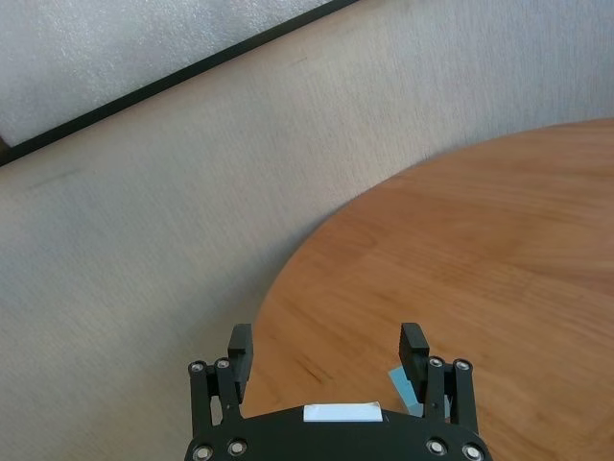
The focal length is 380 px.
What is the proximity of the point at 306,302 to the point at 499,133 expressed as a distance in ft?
1.468

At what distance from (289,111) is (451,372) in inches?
15.92

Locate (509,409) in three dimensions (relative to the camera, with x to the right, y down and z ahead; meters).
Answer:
(0.135, 0.114, 0.242)

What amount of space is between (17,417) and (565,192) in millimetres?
733

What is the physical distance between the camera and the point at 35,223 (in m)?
0.428

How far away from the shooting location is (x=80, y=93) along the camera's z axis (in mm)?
377

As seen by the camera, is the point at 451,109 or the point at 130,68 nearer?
the point at 130,68

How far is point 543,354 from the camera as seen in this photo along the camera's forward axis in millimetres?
263

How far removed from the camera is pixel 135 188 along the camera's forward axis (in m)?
0.452

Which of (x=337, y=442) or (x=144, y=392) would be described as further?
(x=144, y=392)

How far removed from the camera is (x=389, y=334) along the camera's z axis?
1.079 feet

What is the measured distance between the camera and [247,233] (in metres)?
0.525

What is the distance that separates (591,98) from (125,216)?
30.72 inches

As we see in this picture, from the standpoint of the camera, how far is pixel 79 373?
0.514 meters

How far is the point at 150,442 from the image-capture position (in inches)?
23.60

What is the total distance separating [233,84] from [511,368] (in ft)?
1.314

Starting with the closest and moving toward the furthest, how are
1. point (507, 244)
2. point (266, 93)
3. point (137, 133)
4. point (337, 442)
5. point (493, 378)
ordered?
point (337, 442)
point (493, 378)
point (507, 244)
point (137, 133)
point (266, 93)

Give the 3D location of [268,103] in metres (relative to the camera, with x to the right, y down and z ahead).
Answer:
(-0.043, -0.163, 0.468)

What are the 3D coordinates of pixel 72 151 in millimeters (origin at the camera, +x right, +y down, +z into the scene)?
(-255, -92, 414)

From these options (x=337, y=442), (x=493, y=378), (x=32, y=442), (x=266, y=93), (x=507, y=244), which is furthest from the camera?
(x=32, y=442)

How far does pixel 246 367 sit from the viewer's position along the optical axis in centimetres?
15.8

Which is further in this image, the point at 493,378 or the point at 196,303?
the point at 196,303

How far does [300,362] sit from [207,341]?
271 mm
